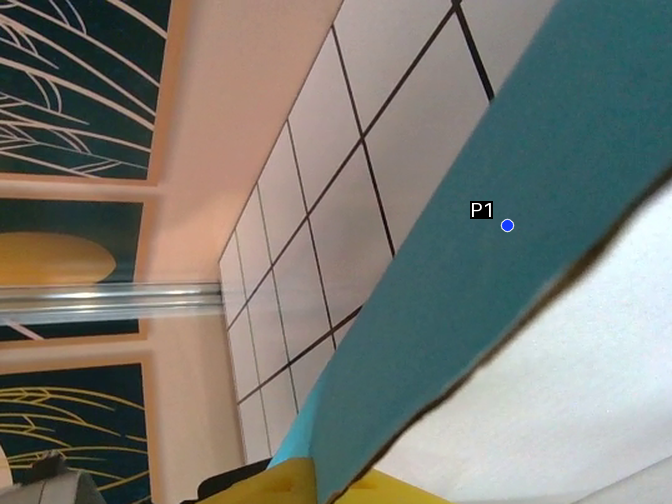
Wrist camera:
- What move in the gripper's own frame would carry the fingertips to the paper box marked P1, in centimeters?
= right 1.9, up 5.7 and back 1.8
